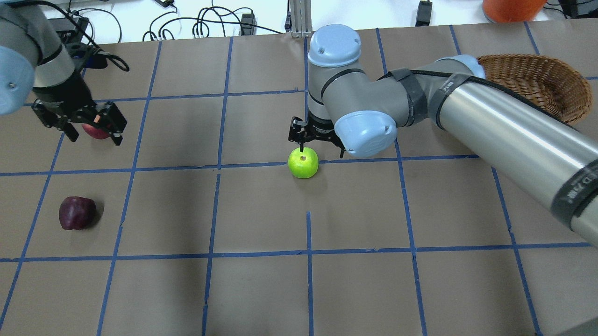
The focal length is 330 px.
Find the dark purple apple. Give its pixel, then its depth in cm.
(76, 212), 79.0 cm
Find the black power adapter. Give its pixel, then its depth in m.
(423, 14), 1.157 m
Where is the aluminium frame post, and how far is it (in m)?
(301, 25), 1.026 m
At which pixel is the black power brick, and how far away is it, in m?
(246, 30), 1.168 m
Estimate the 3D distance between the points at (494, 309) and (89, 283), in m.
0.932
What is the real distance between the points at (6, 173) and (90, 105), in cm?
59.1
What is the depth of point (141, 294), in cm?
76.7
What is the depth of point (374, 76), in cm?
98.8
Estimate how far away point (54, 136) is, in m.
0.968
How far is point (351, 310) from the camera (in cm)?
72.5
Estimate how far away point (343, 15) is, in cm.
121.0
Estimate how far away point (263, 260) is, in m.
0.783
